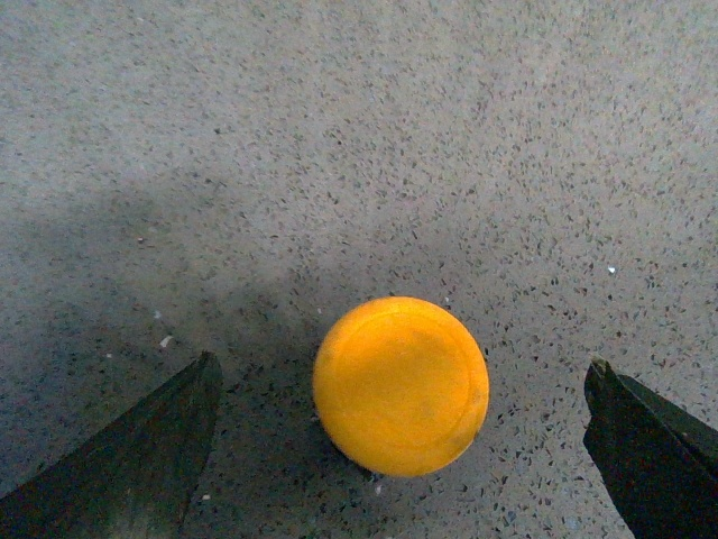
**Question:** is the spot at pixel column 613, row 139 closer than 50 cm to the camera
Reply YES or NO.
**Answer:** YES.

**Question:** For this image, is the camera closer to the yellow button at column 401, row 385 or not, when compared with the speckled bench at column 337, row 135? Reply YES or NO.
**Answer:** YES.

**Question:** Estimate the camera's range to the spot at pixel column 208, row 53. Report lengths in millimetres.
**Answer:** 230 mm, roughly.

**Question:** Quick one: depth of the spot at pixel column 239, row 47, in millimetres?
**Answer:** About 233 mm from the camera.

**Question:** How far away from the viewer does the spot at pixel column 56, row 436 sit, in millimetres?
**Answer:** I'd say 151 mm.

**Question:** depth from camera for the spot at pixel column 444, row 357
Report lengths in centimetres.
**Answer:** Close to 9.3 cm.

